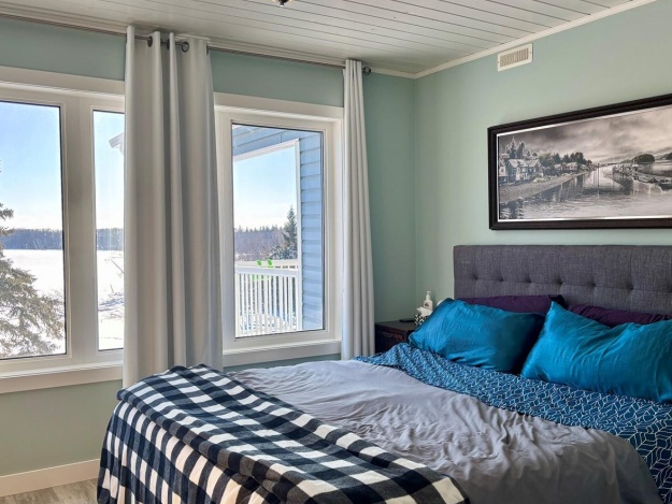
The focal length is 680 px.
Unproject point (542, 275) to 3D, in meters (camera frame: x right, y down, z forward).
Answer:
(1.16, 0.13, 3.76)

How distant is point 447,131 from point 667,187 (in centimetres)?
171

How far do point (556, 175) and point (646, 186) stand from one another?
58cm

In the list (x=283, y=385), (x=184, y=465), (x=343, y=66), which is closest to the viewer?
(x=184, y=465)

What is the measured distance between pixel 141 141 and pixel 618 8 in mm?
2616

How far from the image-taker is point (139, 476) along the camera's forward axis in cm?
270

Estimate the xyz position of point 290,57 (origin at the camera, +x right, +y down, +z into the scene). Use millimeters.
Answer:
(-280, -1224, 4345)

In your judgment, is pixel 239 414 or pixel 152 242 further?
pixel 152 242

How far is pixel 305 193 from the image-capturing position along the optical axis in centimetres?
463

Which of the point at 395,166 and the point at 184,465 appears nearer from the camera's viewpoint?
the point at 184,465

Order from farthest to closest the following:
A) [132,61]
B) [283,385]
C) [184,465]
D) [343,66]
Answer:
[343,66] → [132,61] → [283,385] → [184,465]

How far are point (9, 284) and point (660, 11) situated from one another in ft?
11.8

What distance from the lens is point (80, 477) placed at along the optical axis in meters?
3.79

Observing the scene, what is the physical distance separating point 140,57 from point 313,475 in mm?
2798

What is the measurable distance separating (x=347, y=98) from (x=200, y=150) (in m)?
1.08

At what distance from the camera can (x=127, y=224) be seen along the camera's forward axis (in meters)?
3.76

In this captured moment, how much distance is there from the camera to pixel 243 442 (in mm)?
2233

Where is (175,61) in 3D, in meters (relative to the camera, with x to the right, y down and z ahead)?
(-0.89, -1.07, 3.92)

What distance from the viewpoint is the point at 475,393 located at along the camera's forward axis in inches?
115

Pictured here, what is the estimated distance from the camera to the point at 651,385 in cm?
265

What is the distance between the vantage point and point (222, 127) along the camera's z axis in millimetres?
4281

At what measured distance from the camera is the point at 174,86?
389cm

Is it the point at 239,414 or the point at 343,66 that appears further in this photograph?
the point at 343,66
